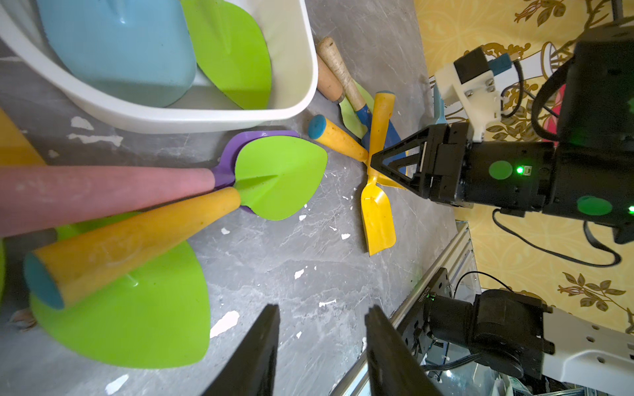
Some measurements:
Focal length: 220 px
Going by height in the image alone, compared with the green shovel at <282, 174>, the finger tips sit lower.
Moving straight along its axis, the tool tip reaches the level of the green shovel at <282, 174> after 14.0 centimeters.
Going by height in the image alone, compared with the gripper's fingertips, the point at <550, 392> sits lower.
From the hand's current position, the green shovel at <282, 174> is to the left.
